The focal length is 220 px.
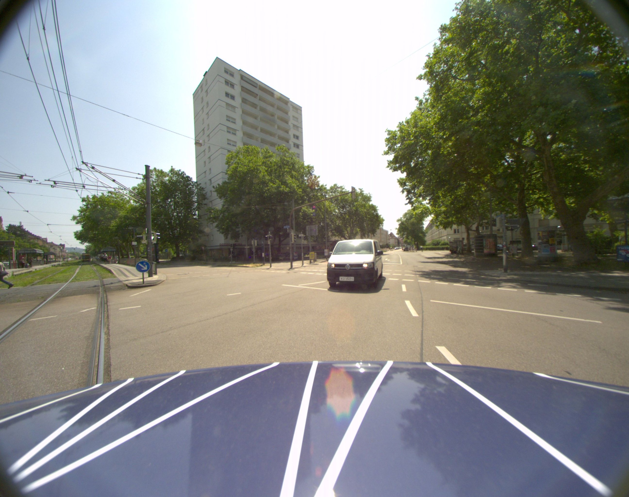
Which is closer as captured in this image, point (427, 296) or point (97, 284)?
point (427, 296)

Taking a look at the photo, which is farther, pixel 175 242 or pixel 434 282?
pixel 175 242

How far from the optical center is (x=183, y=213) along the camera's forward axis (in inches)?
2035

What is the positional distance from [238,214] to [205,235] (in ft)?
92.4

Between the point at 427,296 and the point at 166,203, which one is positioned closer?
the point at 427,296

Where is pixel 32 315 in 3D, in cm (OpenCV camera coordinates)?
(-861, 195, 672)

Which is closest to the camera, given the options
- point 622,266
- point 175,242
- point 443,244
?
point 622,266

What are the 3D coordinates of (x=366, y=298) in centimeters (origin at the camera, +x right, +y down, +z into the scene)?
(173, 160, 747)

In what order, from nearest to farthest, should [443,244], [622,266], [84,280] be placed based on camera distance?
[622,266]
[84,280]
[443,244]

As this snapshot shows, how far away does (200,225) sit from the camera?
5365 centimetres

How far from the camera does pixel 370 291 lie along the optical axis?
874 centimetres

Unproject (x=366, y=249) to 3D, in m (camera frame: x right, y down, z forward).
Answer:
(2.24, -0.06, 9.79)

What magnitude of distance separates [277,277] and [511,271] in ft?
50.0

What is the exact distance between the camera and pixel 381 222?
183 feet

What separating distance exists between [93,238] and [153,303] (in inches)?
3556

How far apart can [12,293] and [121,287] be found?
5297 millimetres

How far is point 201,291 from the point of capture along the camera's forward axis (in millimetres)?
9564

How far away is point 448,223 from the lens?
4184cm

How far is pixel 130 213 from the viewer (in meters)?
49.2

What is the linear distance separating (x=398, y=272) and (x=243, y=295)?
10959 millimetres

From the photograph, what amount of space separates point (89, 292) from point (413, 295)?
14.6m

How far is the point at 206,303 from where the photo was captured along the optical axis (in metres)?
7.31

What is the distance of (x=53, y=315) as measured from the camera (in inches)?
260
